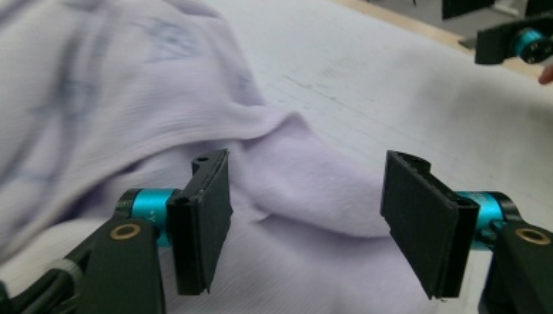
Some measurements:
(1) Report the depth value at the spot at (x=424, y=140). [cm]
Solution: It's roughly 22.3 cm from the lens.
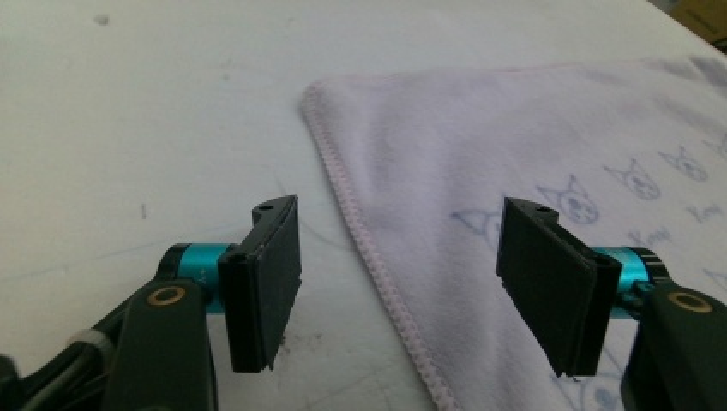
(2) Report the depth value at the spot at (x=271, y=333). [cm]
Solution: It's roughly 7.2 cm from the lens.
